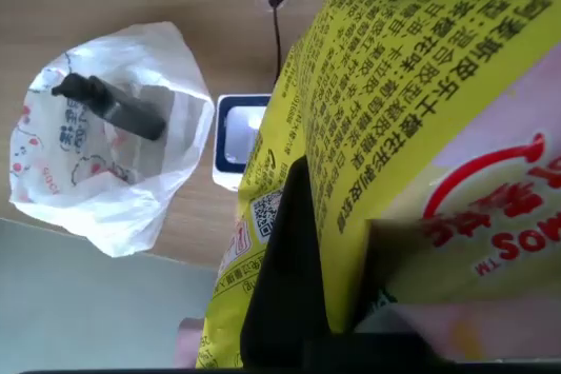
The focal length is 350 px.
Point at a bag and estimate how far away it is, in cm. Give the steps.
Pixel: (97, 178)
Edges: (62, 227), (164, 22)
Size in pixels = √((164 − 62)² + (227 − 22)²) = 229 px
Actual size ≈ 31.6 cm
Distance = focal length × actual size / size in pixels = 350 × 31.6 / 229 = 48.3 cm
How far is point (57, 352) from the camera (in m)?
1.336
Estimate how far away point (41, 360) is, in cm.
134.6
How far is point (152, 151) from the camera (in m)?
0.497
